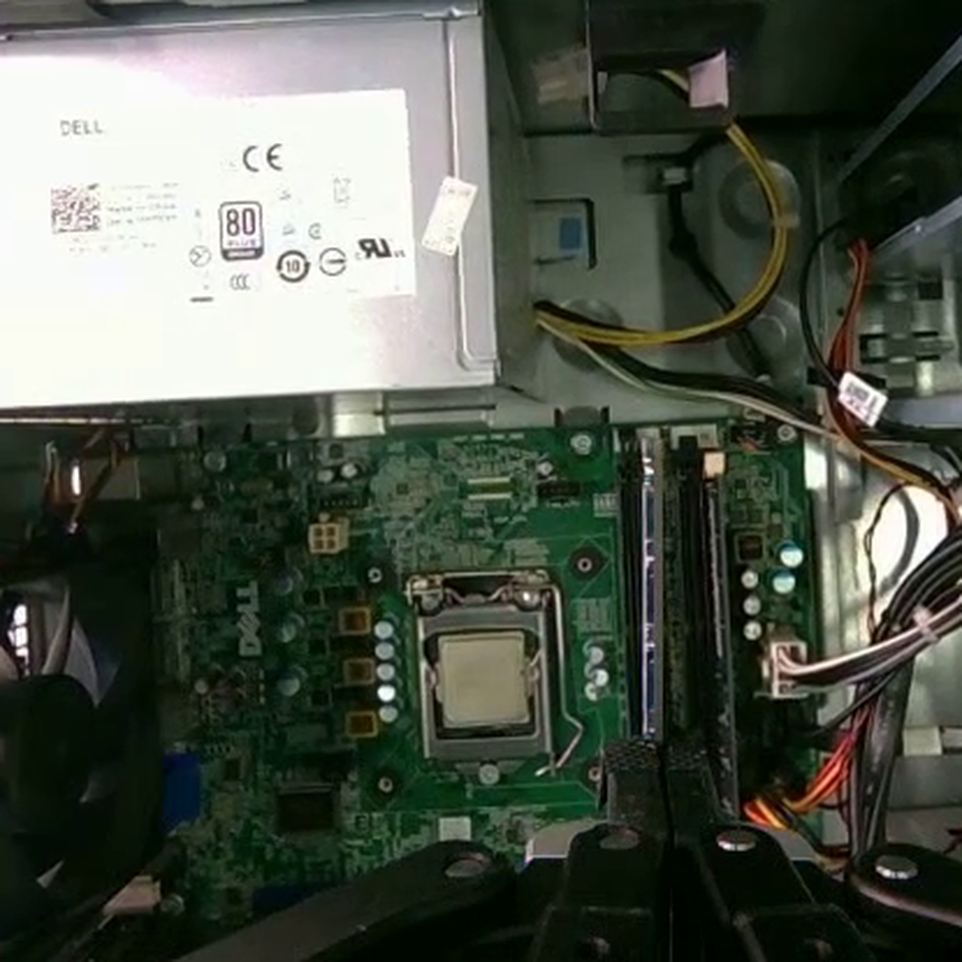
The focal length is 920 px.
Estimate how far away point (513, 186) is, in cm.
24.5
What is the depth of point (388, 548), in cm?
32.7
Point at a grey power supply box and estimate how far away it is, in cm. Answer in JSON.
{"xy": [186, 207], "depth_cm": 18.8}
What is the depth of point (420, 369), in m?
0.19
